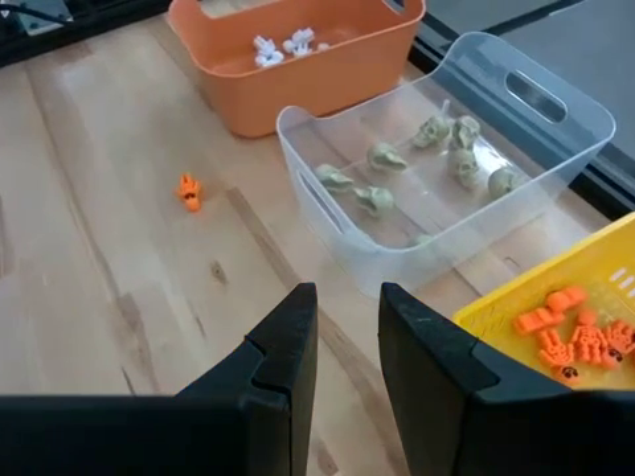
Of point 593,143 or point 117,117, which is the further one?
point 117,117

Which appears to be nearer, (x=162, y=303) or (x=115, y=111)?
(x=162, y=303)

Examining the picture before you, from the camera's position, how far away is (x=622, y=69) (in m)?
1.788

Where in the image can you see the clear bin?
(556, 113)

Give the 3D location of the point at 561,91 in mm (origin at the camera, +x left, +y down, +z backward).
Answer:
(-172, -103, -303)

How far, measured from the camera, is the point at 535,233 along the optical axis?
327 millimetres

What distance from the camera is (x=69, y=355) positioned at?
0.284 meters

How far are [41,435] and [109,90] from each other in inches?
18.89

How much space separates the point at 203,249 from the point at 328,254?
3.77 inches

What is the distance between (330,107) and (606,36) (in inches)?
84.49

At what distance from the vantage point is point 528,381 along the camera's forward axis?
6.2cm

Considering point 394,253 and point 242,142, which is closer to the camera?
point 394,253

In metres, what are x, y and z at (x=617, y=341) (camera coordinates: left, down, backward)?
(-0.185, 0.064, -0.264)

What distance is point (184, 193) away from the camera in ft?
1.135

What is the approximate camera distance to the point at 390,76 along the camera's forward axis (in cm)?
39.7

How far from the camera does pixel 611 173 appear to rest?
33.5 cm

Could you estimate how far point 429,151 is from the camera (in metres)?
0.371

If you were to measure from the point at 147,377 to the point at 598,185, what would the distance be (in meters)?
0.354
